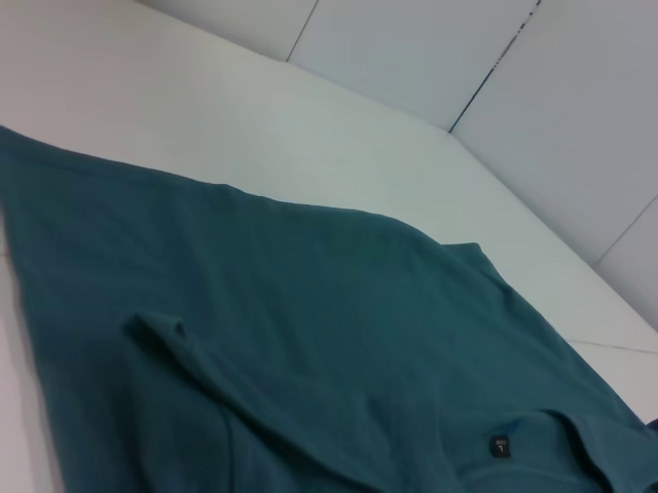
The photo places the surface at (473, 99) at a depth of 117.0 centimeters.
In this photo, of the surface at (219, 344) and the surface at (515, 388), the more distant one is the surface at (515, 388).
The real-world distance between the surface at (473, 99) and the surface at (490, 245) is approximately 48.9 centimeters.
Given the surface at (128, 300) and the surface at (490, 245), the farther one from the lens is the surface at (490, 245).
